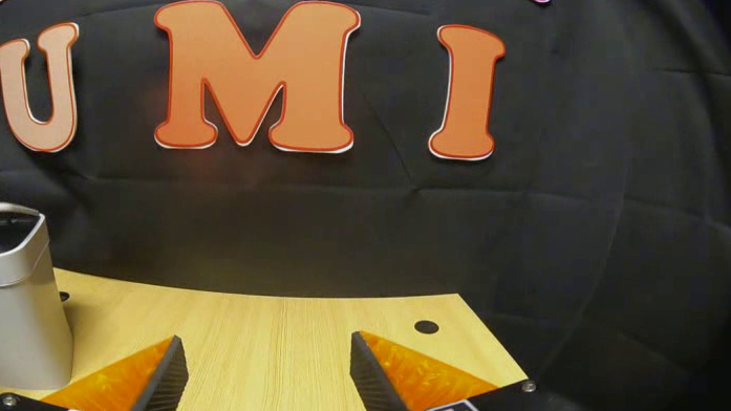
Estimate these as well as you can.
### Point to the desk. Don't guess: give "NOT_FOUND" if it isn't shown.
(x=263, y=394)

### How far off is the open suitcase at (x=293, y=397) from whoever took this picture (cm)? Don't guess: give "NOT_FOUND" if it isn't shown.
NOT_FOUND

